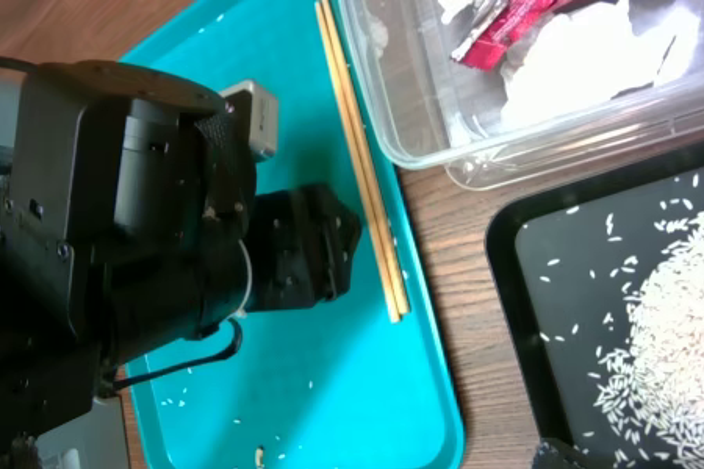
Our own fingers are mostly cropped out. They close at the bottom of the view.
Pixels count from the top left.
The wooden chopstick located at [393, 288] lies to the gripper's right.
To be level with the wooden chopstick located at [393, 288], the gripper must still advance 0.248 metres.
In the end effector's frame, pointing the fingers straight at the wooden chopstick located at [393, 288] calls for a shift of 0.075 metres to the right and 0.081 metres down.
